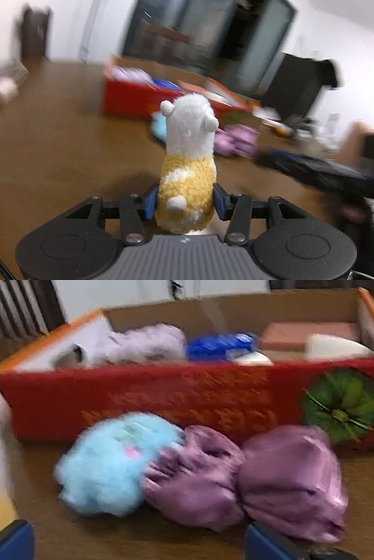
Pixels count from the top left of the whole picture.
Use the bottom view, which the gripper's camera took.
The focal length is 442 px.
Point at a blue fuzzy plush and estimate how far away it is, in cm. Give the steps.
Position in the image: (117, 463)
Edge pixels: (78, 514), (147, 413)
Apparent size = √((147 − 78)² + (514 − 413)²) = 122 px
Real size ≈ 8.1 cm
Distance = focal length × real size ÷ apparent size = 442 × 8.1 ÷ 122 = 29.3 cm
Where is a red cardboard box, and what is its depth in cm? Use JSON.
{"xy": [200, 395], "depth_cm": 30.7}
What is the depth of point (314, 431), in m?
0.22
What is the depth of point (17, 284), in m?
1.12
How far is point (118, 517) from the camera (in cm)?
28.1
